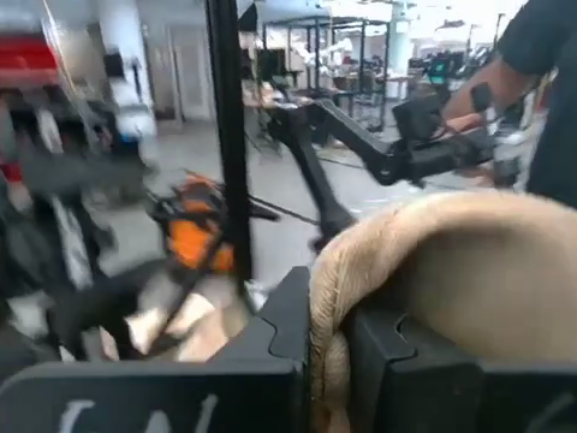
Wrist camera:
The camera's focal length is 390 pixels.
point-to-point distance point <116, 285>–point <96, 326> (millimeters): 28
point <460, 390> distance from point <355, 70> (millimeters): 4850
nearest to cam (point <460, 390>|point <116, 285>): point <460, 390>
